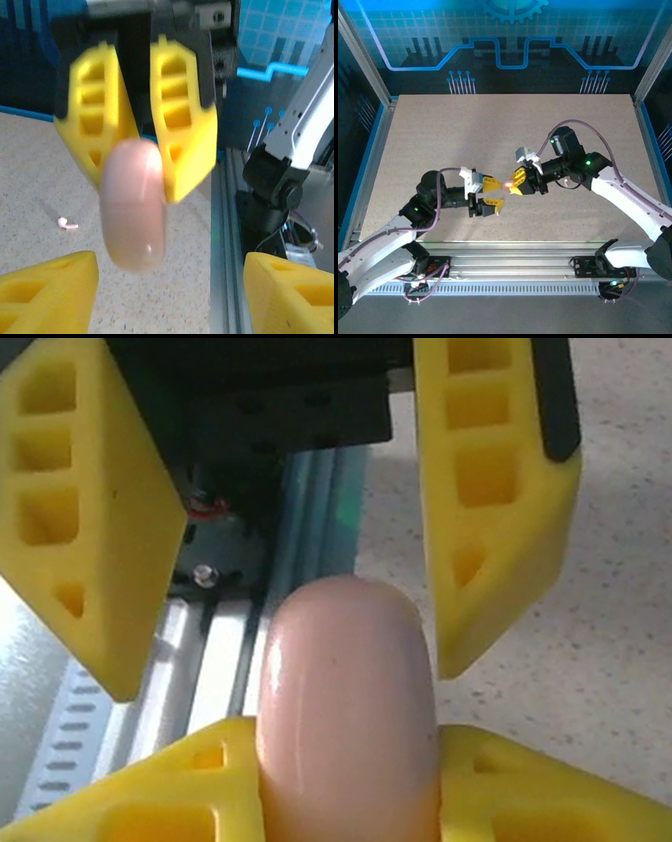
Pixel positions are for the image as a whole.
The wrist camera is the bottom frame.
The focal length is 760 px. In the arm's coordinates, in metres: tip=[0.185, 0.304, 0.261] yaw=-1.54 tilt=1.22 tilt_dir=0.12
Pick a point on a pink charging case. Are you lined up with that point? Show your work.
Pink charging case: pixel (343, 729)
Spot straight below the gripper: (356, 765)
Gap right in the image ≈ 0.004 m
Gap up in the image ≈ -0.005 m (measured parallel to the ground, though from here the point appears above the landing spot)
Image right, in the arm's axes = (cos(yaw), sin(yaw)) = (cos(-1.54), sin(-1.54)) = (0.031, -1.000)
Image up, in the arm's axes = (-sin(yaw), cos(yaw)) = (1.000, 0.031)
Move = gap right × image right + gap up × image up = 0.004 × (0.031, -1.000) + (-0.005) × (1.000, 0.031) = (-0.005, -0.004) m
New position = tip + move = (0.185, 0.304) + (-0.005, -0.004) = (0.180, 0.300) m
Length of the move = √((-0.005)² + (-0.004)²) = 0.006 m
Lined up (within 0.02 m)? 0.006 < 0.02, so yes
